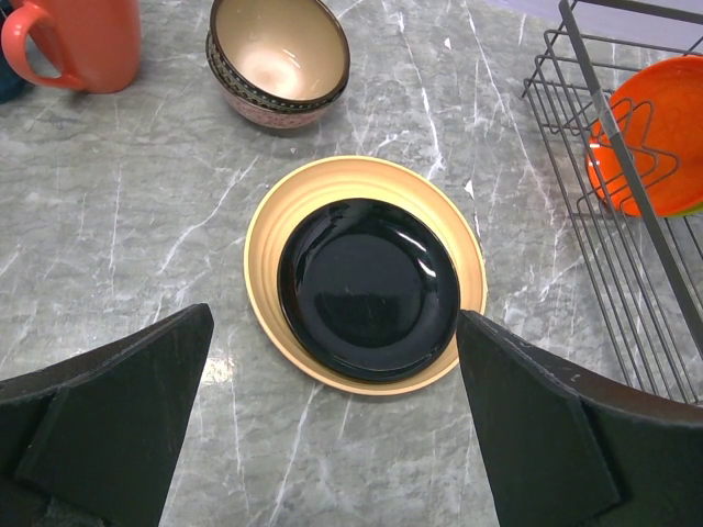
Distance of pixel x=76, y=309 relative to pixel x=236, y=393?
A) 4.9 inches B) 2.6 inches
A

Distance of pixel x=203, y=436 relative to pixel x=137, y=371?
A) 2.1 inches B) 5.3 inches C) 3.3 inches D) 8.5 inches
D

Distance of pixel x=535, y=331 relative to pixel x=666, y=55?
A) 20.8 inches B) 10.7 inches
A

how far away is pixel x=236, y=393 from the camera in this shot
A) 2.7 inches B) 11.9 inches C) 5.7 inches D) 25.0 inches
B

Find which of pixel x=535, y=331 and pixel x=203, y=436 lies farther from the camera.
A) pixel x=535, y=331 B) pixel x=203, y=436
A

Which of these two is further from the camera: pixel x=137, y=371, pixel x=76, y=309?
A) pixel x=76, y=309 B) pixel x=137, y=371
A

Order pixel x=666, y=55 and pixel x=627, y=340 by distance to the camera: which is closest?
A) pixel x=627, y=340 B) pixel x=666, y=55
A

